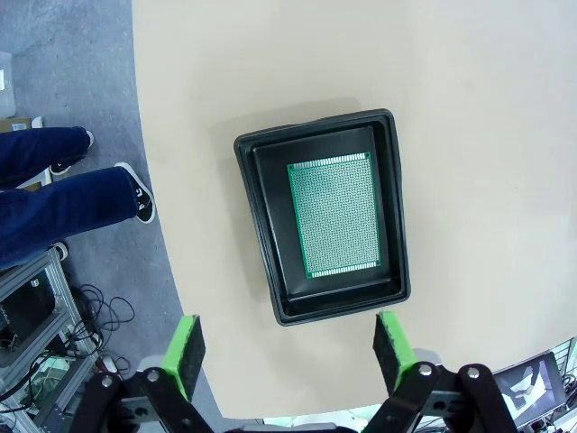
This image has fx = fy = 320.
Work out how far the tray located at <254, 193> is from the camera's viewpoint. Tell me briefly. It's 10.9 inches away.
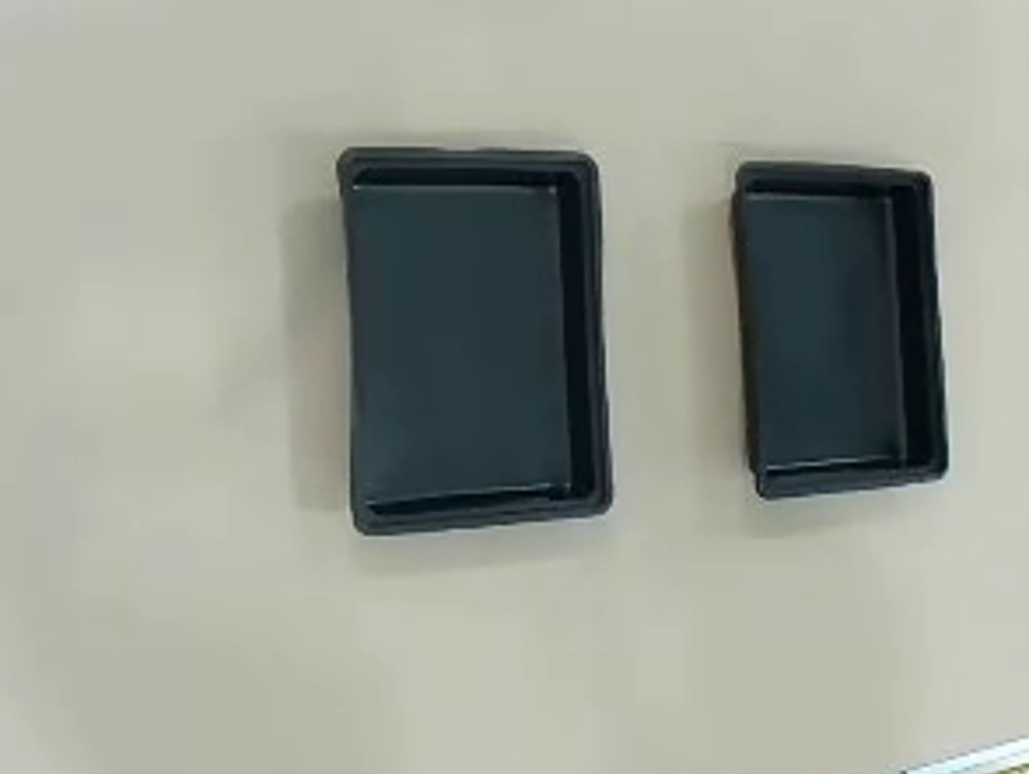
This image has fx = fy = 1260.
Work out how far the trays located at <474, 337> is from the camera's viewpoint. Tell me briefly. It's 25.7 inches away.
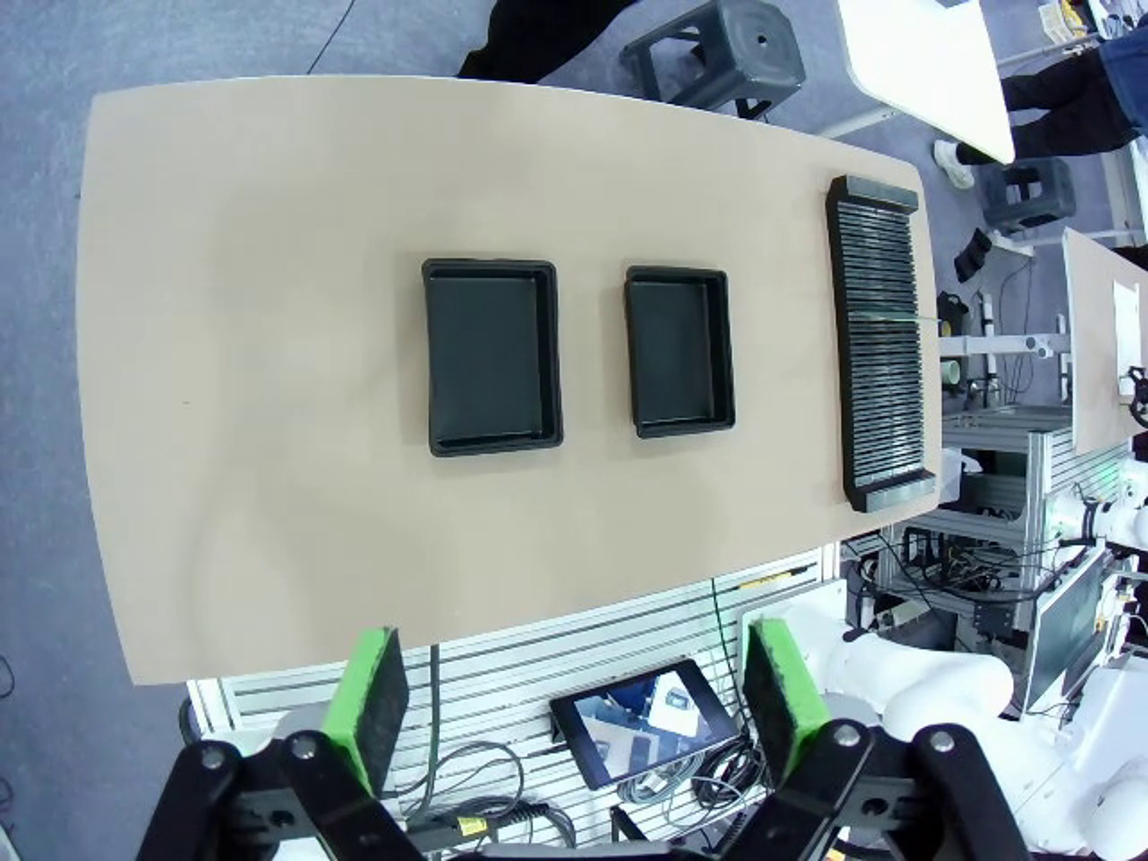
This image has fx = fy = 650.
Work out how far the BCB located at <888, 321> is from the camera's viewpoint. Tell me briefly. It's 34.8 inches away.
